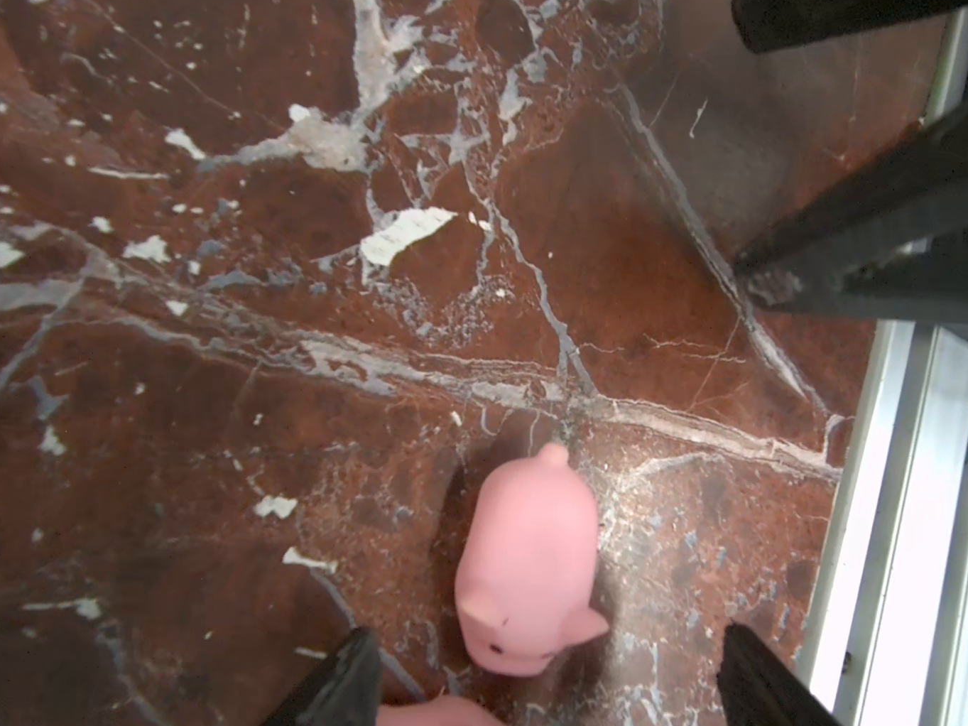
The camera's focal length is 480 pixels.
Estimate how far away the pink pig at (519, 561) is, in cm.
10.4
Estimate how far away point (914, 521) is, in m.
0.155
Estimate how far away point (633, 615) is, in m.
0.131
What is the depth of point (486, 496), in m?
0.107
